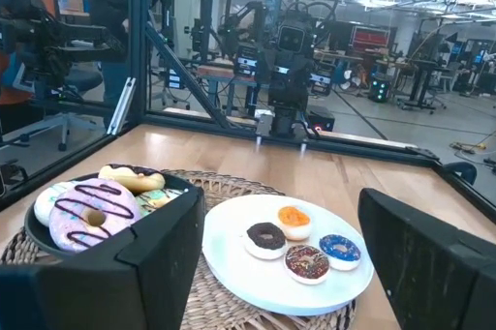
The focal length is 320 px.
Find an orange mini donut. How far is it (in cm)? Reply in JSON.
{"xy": [293, 219], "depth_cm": 39.5}
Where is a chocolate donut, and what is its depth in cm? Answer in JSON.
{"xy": [305, 261], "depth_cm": 33.6}
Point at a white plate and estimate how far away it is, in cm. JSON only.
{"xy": [256, 279], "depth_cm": 31.9}
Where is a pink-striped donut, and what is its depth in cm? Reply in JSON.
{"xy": [99, 199], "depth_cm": 31.3}
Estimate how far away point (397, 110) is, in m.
4.34
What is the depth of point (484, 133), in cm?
376.4
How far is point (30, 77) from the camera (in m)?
0.73
